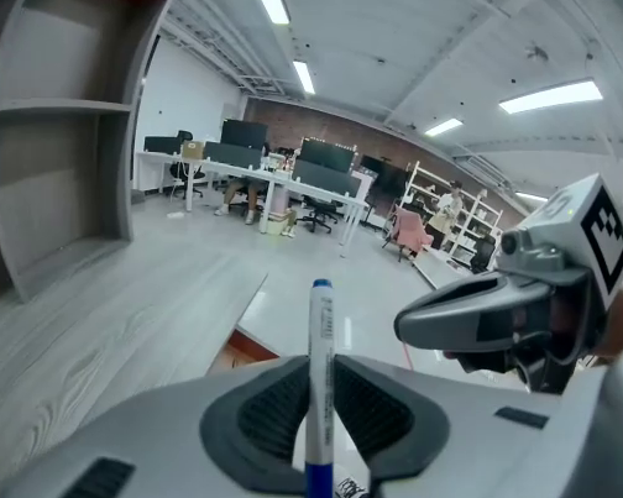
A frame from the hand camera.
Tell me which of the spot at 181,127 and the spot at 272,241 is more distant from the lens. spot at 181,127
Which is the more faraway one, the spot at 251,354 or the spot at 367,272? spot at 367,272
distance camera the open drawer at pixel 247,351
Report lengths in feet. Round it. 1
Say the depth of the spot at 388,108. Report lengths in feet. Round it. 11
